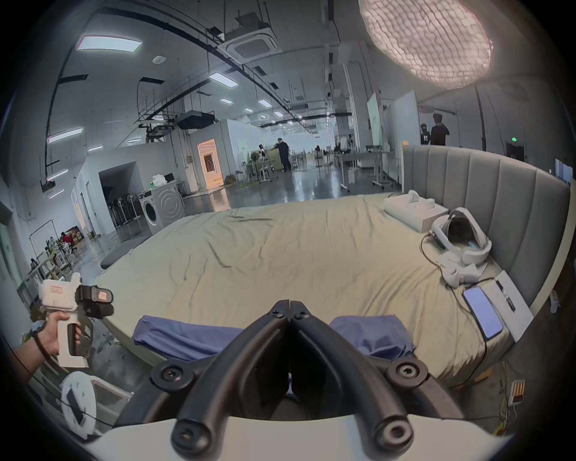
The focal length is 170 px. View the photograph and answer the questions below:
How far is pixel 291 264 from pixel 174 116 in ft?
27.917

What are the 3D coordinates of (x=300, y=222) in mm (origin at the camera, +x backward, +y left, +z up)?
(-854, -63, 41)

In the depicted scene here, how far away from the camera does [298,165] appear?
6817 mm

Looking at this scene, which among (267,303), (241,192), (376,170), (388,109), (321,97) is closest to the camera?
(267,303)

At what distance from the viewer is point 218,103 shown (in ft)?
19.173

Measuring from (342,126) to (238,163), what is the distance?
15.589 ft

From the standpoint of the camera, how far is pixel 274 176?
6.376 m

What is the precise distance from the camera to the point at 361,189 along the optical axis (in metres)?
3.175

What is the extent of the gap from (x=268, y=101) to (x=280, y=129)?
1.485 meters

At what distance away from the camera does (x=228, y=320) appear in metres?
0.373

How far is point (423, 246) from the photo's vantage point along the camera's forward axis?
490mm

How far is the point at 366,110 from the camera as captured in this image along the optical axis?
447.7cm

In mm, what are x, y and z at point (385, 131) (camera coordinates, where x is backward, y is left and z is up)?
(-3274, -2381, 2406)

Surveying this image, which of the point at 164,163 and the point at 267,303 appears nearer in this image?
the point at 267,303

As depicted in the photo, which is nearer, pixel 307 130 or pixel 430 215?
pixel 430 215

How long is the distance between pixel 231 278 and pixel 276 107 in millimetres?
8163

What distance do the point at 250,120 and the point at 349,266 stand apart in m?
8.500

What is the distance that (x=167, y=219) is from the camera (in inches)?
96.11

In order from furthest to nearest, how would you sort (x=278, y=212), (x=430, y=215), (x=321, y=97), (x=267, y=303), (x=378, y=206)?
(x=321, y=97) > (x=278, y=212) > (x=378, y=206) > (x=430, y=215) > (x=267, y=303)

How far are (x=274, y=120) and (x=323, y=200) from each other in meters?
7.445

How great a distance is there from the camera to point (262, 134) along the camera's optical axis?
23.053 ft

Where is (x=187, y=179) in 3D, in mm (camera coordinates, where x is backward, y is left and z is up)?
(-6735, 4605, 2351)
